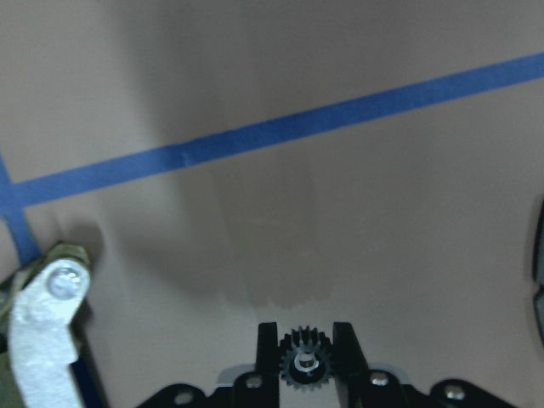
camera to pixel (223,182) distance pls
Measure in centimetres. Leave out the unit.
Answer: 15.6
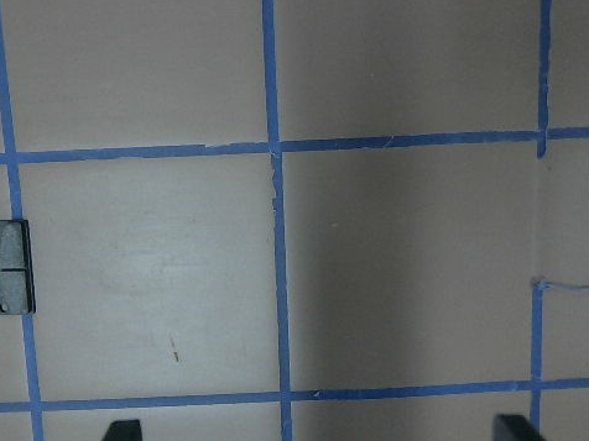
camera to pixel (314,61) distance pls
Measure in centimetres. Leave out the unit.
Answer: 50.8
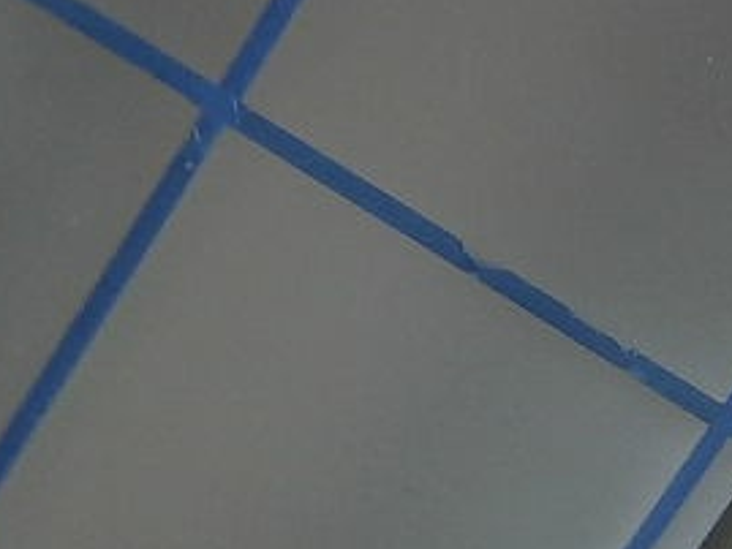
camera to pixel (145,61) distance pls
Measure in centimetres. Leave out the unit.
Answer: 47.3
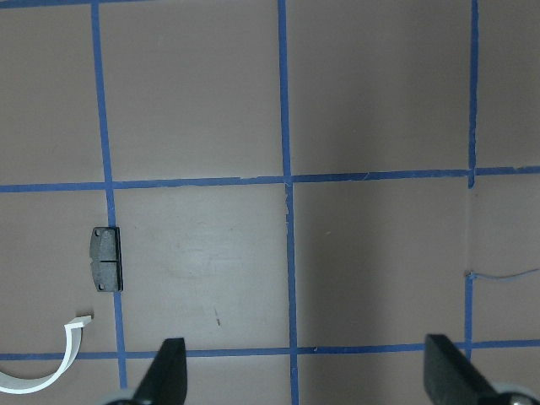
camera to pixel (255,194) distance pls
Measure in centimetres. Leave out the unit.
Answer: 51.9
